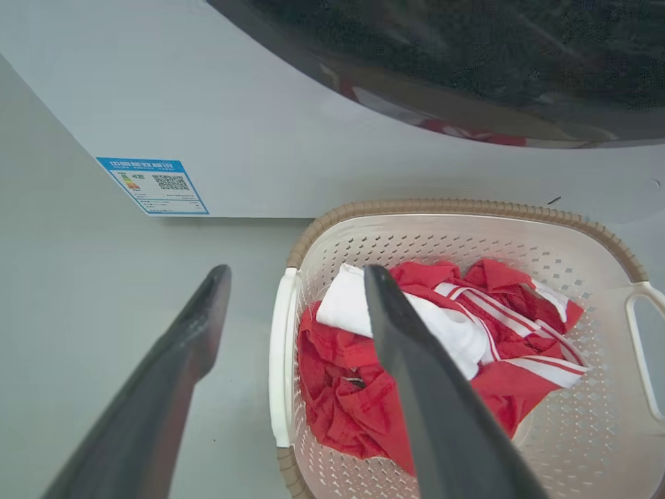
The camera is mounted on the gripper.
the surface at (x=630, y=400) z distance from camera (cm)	27.1
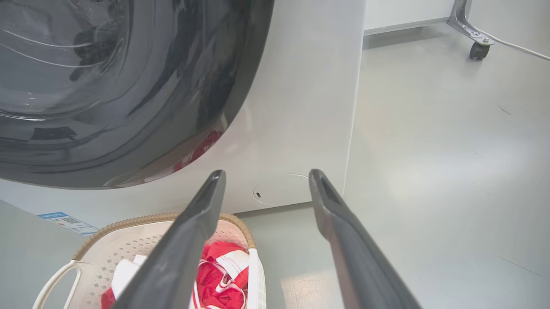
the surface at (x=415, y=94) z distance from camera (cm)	62.2
